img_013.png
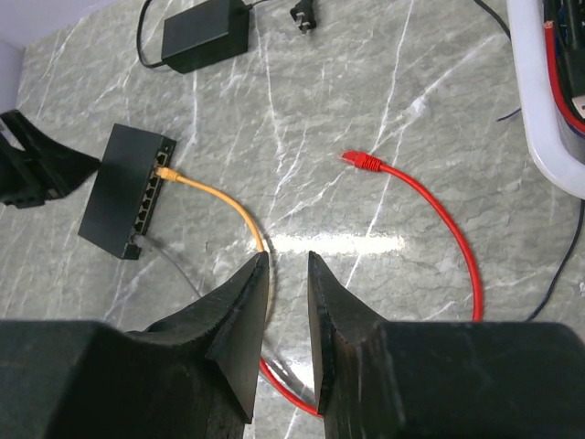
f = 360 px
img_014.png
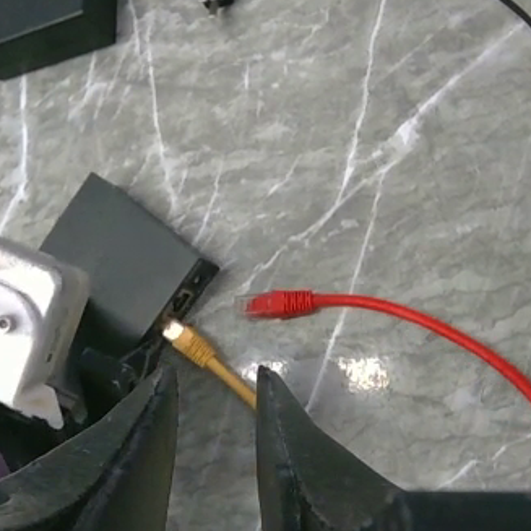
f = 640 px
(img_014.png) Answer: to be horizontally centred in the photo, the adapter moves right.
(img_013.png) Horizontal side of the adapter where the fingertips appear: right
